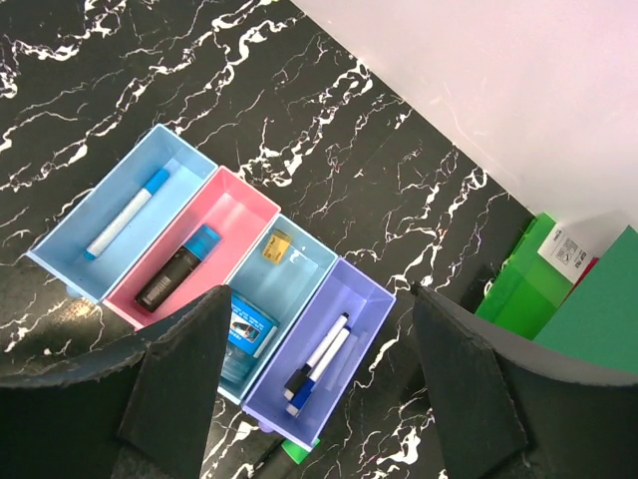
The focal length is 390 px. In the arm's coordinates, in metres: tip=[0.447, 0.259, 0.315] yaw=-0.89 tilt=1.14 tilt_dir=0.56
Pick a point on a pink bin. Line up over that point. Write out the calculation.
Pink bin: pixel (226, 205)
Spot straight below the gripper: (264, 325)
Error right in the image: about -0.041 m
Error up in the image: about 0.138 m
Image right, in the arm's axes = (cos(yaw), sin(yaw)) = (cos(-0.89), sin(-0.89)) = (0.629, -0.777)
Image up, in the arm's axes = (-sin(yaw), cos(yaw)) = (0.777, 0.629)
Move = error right * image right + error up * image up = -0.041 * (0.629, -0.777) + 0.138 * (0.777, 0.629) = (0.081, 0.119) m
Target = tip + move = (0.447, 0.259) + (0.081, 0.119) = (0.528, 0.378) m
Distance to move = sqrt(0.081^2 + 0.119^2) = 0.144 m
Lined up already (within 0.02 m)? 0.144 >= 0.02, so no
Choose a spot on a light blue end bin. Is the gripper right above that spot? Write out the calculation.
Light blue end bin: pixel (58, 253)
Spot straight below the gripper: (264, 325)
Error right in the image: about -0.194 m
Error up in the image: about 0.067 m
Image right, in the arm's axes = (cos(yaw), sin(yaw)) = (cos(-0.89), sin(-0.89)) = (0.629, -0.777)
Image up, in the arm's axes = (-sin(yaw), cos(yaw)) = (0.777, 0.629)
Move = error right * image right + error up * image up = -0.194 * (0.629, -0.777) + 0.067 * (0.777, 0.629) = (-0.070, 0.193) m
Target = tip + move = (0.447, 0.259) + (-0.070, 0.193) = (0.377, 0.452) m
Distance to move = sqrt((-0.070)^2 + 0.193^2) = 0.205 m
Lined up (within 0.02 m)? 0.205 >= 0.02, so no
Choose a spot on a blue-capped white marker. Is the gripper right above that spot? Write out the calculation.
Blue-capped white marker: pixel (98, 244)
Spot straight below the gripper: (264, 325)
Error right in the image: about -0.169 m
Error up in the image: about 0.084 m
Image right, in the arm's axes = (cos(yaw), sin(yaw)) = (cos(-0.89), sin(-0.89)) = (0.629, -0.777)
Image up, in the arm's axes = (-sin(yaw), cos(yaw)) = (0.777, 0.629)
Move = error right * image right + error up * image up = -0.169 * (0.629, -0.777) + 0.084 * (0.777, 0.629) = (-0.041, 0.184) m
Target = tip + move = (0.447, 0.259) + (-0.041, 0.184) = (0.406, 0.443) m
Distance to move = sqrt((-0.041)^2 + 0.184^2) = 0.189 m
Lined up (within 0.02 m)? 0.189 >= 0.02, so no
